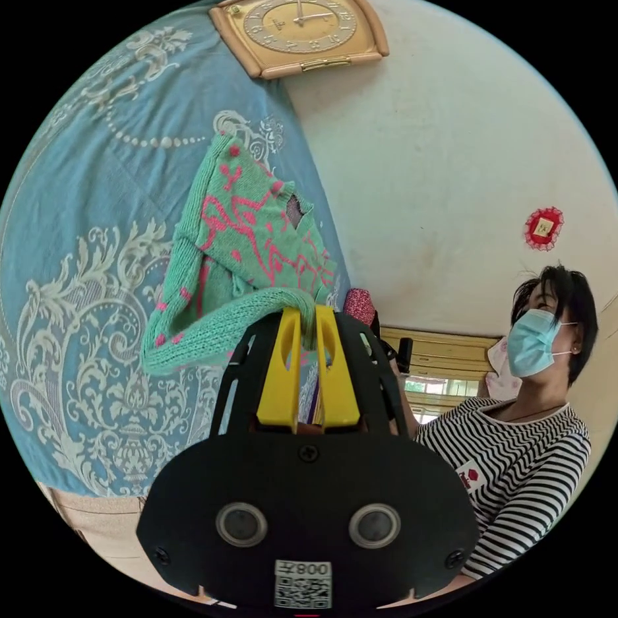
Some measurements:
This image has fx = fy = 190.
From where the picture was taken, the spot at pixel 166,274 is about 20.5 cm away.
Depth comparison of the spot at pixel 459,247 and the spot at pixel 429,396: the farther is the spot at pixel 429,396.
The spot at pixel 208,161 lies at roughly 20.7 cm from the camera.
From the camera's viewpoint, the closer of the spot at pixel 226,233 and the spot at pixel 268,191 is the spot at pixel 226,233.
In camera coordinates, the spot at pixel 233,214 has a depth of 26.9 cm.
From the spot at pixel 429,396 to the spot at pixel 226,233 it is 210.9 cm.
